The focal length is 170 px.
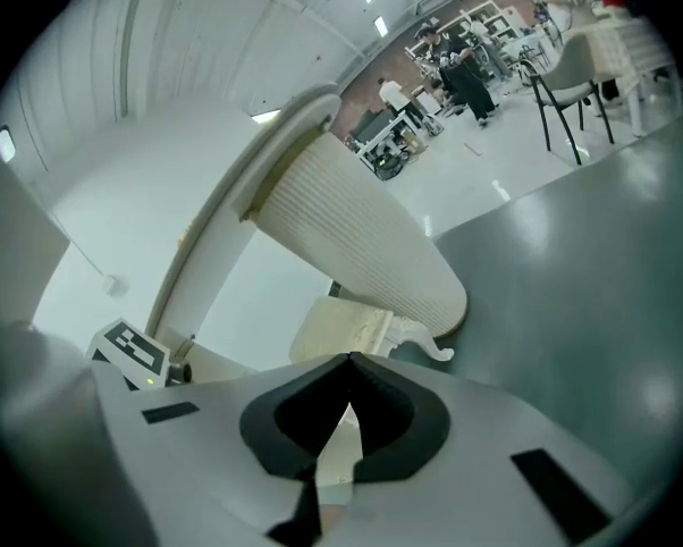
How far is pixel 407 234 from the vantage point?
36.7 centimetres

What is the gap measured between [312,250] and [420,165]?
111.37 inches

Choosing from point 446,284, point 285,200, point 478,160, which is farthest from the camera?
point 478,160

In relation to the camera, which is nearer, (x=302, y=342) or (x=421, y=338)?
(x=421, y=338)

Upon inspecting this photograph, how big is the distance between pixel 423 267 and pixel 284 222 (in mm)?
339

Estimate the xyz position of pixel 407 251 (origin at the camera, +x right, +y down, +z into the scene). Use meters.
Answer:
(0.152, -0.051, 0.374)

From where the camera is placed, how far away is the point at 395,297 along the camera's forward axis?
41.7cm

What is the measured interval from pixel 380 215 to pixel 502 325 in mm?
509

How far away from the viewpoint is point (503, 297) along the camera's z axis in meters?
0.43

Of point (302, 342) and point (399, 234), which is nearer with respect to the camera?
point (399, 234)

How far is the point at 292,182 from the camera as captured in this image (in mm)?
266

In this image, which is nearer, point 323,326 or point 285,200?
point 285,200

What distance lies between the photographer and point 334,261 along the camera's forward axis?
0.36m

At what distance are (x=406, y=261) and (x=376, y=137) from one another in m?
3.46

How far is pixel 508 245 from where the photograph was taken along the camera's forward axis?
476 millimetres

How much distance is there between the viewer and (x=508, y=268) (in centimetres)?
44.9

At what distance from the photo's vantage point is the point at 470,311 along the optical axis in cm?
51.0

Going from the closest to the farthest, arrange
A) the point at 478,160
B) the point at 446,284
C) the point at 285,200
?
the point at 285,200 < the point at 446,284 < the point at 478,160

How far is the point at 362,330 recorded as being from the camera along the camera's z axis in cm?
34.2

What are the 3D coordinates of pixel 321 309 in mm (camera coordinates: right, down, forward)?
(-61, 110, 522)

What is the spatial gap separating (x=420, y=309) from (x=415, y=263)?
0.14 metres

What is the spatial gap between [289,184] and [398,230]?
0.24 m

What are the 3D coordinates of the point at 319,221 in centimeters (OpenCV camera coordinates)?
(-4.1, -9.5, 30.8)
